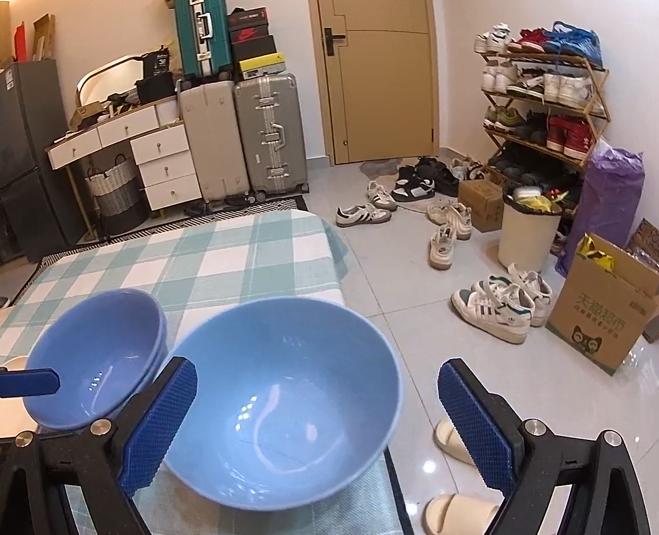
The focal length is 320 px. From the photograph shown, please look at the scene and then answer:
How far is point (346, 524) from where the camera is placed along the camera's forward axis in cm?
20.0

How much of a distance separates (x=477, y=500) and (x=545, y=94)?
1654 mm

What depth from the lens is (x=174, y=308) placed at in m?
0.453

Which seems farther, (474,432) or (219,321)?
(219,321)

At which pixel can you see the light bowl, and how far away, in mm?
(282, 399), 290 mm

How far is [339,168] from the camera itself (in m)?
2.661

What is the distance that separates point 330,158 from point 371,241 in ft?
4.860

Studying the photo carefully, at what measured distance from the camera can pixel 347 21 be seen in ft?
6.932

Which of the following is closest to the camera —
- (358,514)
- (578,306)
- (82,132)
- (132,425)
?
(132,425)

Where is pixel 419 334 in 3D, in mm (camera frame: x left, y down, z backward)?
(-323, 238, -1069)

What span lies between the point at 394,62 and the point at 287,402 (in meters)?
3.022

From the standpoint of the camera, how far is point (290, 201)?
6.860 feet

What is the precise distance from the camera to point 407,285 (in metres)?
1.299

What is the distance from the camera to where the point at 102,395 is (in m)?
0.286

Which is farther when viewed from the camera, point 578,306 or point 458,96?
point 458,96

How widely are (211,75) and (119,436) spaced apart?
220.4 centimetres

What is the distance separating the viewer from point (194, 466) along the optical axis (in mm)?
179

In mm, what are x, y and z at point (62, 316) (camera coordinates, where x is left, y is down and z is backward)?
(333, 59, -282)
